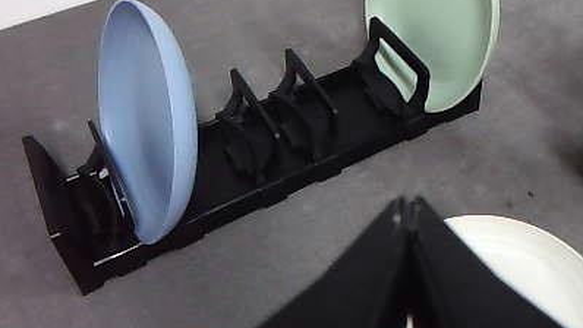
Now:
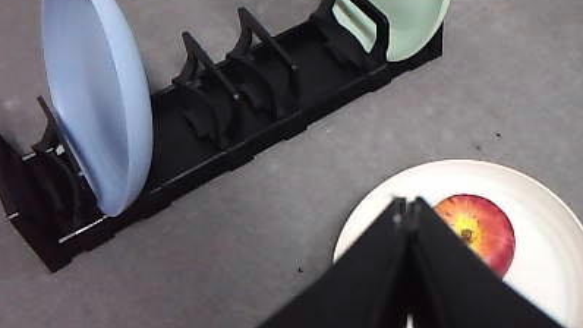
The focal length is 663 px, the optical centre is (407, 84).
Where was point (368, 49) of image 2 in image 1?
[407, 98]
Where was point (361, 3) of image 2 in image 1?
[403, 53]
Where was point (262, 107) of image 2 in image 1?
[300, 147]
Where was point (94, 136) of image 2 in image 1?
[137, 163]
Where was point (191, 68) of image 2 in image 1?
[235, 103]
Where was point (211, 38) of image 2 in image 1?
[257, 76]
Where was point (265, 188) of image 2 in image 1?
[296, 228]
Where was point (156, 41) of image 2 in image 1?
[203, 75]
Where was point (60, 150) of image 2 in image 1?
[104, 173]
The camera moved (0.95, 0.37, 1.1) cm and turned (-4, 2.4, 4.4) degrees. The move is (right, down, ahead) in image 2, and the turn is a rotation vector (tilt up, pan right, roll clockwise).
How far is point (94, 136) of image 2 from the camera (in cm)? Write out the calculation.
In image 1: (137, 163)
Lens distortion: small
Corrected for the turn = (137, 163) rotated by (4, -2.4, -4.4) degrees = (111, 139)
Parallax in x = 111 - 94 = 17 px
Pixels from centre = 111 - 407 = -296 px
Depth = (focal length × move right - pixels from centre × move ahead) / parallax = (663 × 0.95 - (-296) × 1.1) / 17 = (629.85 - (-325.6)) / 17 = 955.45 / 17 = 56.2 cm
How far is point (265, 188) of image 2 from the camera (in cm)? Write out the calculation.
In image 1: (296, 228)
Lens distortion: small
Corrected for the turn = (296, 228) rotated by (4, -2.4, -4.4) degrees = (278, 190)
Parallax in x = 278 - 265 = 13 px
Pixels from centre = 278 - 407 = -129 px
Depth = (focal length × move right - pixels from centre × move ahead) / parallax = (663 × 0.95 - (-129) × 1.1) / 13 = (629.85 - (-141.9)) / 13 = 771.75 / 13 = 59.4 cm
